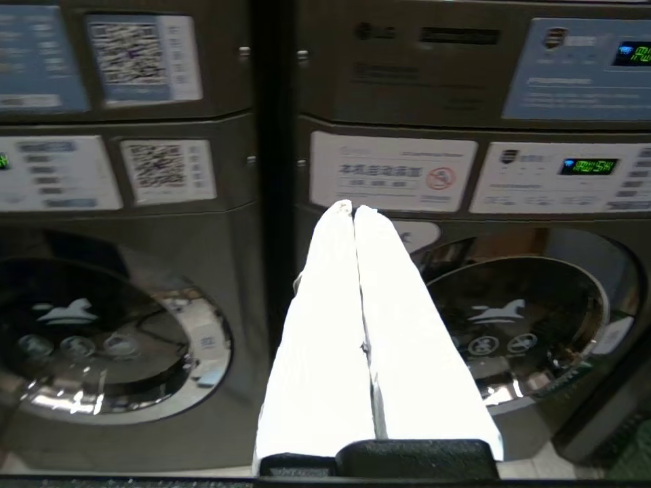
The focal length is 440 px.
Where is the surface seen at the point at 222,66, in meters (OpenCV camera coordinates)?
(-0.112, -0.192, 0.477)

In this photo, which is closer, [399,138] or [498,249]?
[399,138]

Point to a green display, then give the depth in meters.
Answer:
[588,165], 0.561 meters

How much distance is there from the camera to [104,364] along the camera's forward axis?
83.9cm

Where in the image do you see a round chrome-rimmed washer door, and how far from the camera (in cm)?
[516, 326], 81.3 cm

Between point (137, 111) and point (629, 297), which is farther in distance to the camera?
point (629, 297)

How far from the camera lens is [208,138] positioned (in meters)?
0.528

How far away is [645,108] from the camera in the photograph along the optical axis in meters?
0.508

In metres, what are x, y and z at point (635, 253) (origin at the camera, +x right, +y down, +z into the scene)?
(0.475, 0.015, 0.687)

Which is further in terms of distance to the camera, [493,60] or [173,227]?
[173,227]

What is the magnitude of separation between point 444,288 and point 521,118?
305 mm

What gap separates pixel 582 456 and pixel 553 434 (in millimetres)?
146

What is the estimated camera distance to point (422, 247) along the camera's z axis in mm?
648

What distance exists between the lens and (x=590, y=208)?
0.608 meters

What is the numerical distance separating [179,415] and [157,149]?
2.194 feet

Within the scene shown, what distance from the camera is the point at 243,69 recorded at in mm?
493

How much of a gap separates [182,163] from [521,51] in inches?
15.75

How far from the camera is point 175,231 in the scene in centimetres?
61.9

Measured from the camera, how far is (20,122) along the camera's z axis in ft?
1.593
